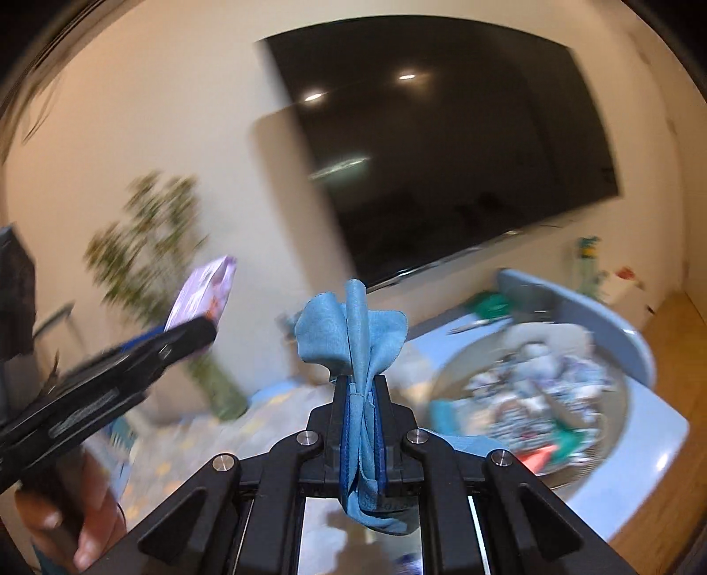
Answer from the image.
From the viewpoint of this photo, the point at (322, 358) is 124 mm away.
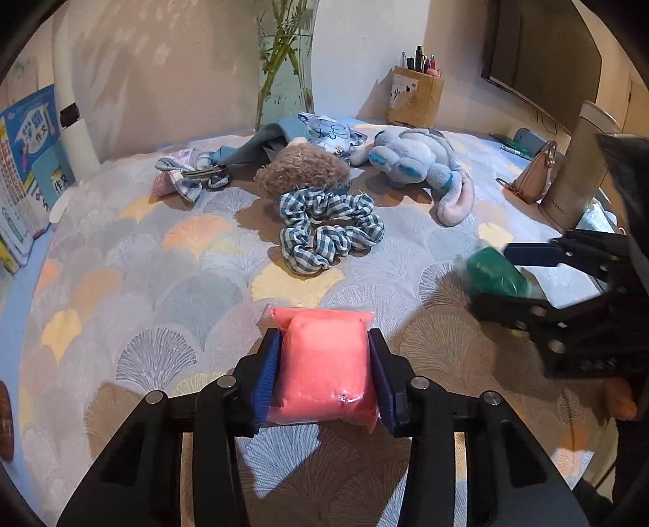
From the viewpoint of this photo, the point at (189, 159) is 219 mm away.
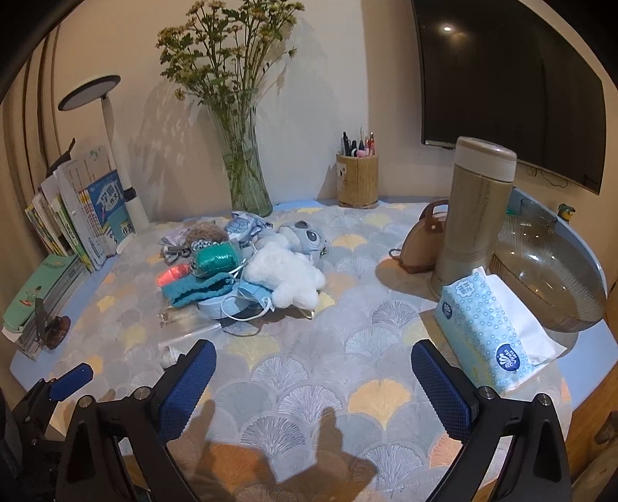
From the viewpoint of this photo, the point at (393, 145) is 486 mm away.
